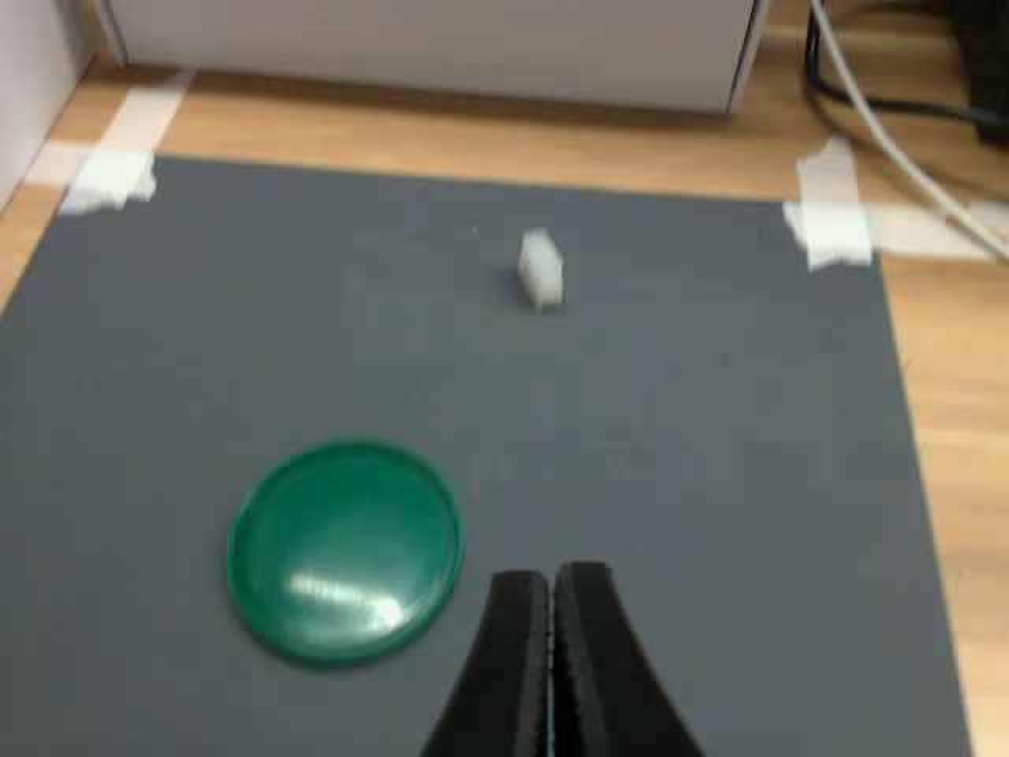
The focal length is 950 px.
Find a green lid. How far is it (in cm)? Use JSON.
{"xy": [346, 548], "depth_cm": 35.8}
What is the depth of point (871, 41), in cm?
55.6
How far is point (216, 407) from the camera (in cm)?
40.3
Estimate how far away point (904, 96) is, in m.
0.53
